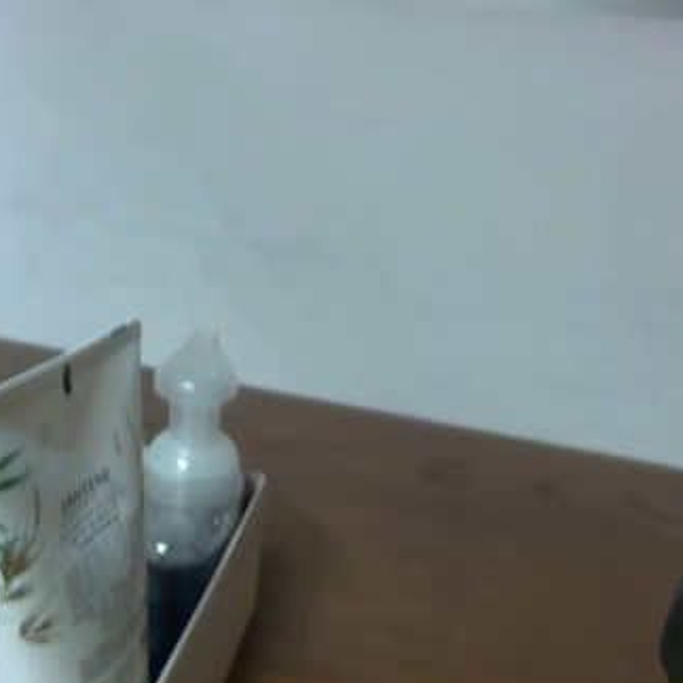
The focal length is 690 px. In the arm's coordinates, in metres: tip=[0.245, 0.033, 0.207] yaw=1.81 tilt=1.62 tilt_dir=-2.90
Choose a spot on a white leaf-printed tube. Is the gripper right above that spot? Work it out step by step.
White leaf-printed tube: pixel (41, 436)
Where the gripper would land: below the picture
Offset right in the picture ≈ -0.074 m
Offset up in the picture ≈ 0.086 m
Picture right, in the arm's axes = (cos(yaw), sin(yaw)) = (cos(1.81), sin(1.81)) = (-0.237, 0.972)
Picture up, in the arm's axes = (-sin(yaw), cos(yaw)) = (-0.972, -0.237)
Move = offset right × picture right + offset up × picture up = -0.074 × (-0.237, 0.972) + 0.086 × (-0.972, -0.237) = (-0.066, -0.092) m
Target = tip + move = (0.245, 0.033) + (-0.066, -0.092) = (0.179, -0.059) m
Length of the move = √((-0.066)² + (-0.092)²) = 0.113 m
Lined up (within 0.02 m)? 0.113 ≥ 0.02, so no
